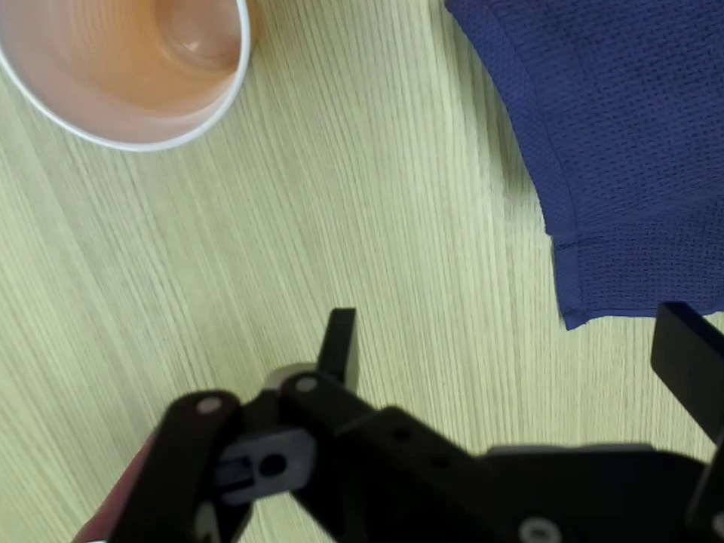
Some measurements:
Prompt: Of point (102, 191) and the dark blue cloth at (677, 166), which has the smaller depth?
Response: The dark blue cloth at (677, 166)

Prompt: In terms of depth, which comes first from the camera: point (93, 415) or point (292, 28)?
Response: Point (292, 28)

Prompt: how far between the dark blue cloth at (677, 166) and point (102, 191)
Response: Approx. 33.8 cm

